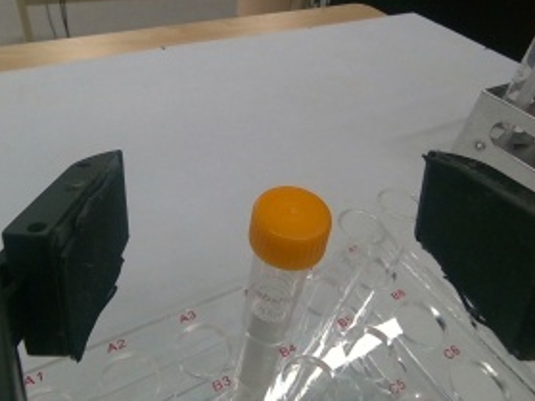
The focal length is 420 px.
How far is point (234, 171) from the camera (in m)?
0.308
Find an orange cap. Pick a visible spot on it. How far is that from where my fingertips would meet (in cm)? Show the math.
Where the fingertips would meet: pixel (266, 177), depth: about 11.2 cm
Orange cap: pixel (290, 223), depth: about 10.7 cm
Ahead = object depth - fingertip depth = 10.7 - 11.2 = -0.5 cm
Right of the fingertips: about 0.6 cm
Down from the fingertips: about 1.2 cm
Straight-line distance = sqrt(ahead^2 + right^2 + down^2) = sqrt((-0.5)^2 + 0.6^2 + 1.2^2) = 1.4 cm
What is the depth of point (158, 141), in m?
0.328
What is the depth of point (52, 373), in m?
0.188
